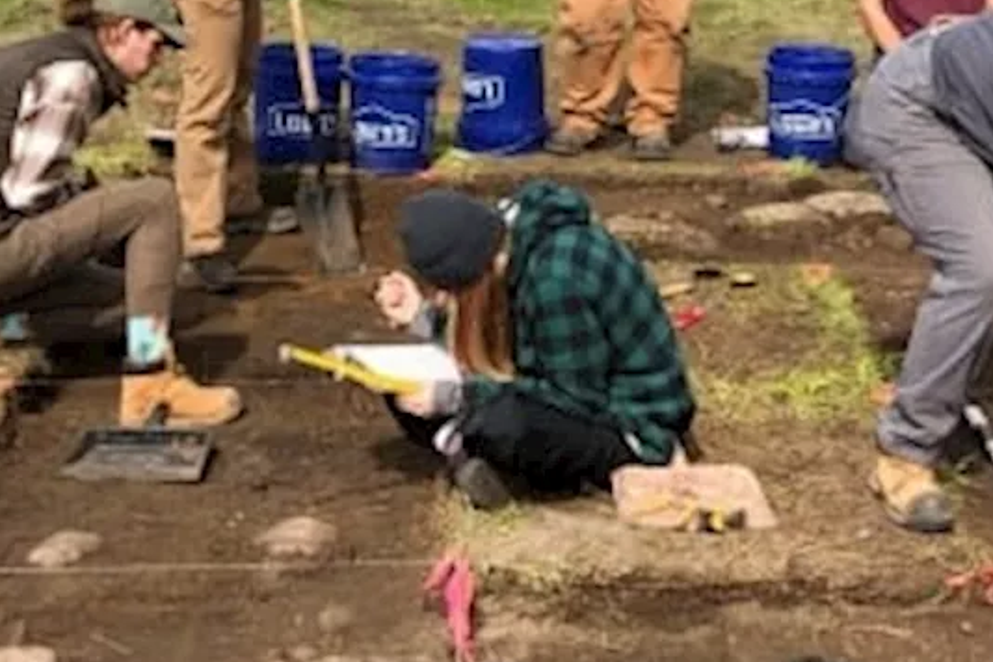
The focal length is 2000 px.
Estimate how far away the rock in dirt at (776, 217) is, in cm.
710.5
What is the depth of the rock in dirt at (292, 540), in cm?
456.6
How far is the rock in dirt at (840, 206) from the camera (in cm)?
722.3
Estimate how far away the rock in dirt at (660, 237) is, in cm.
692.6
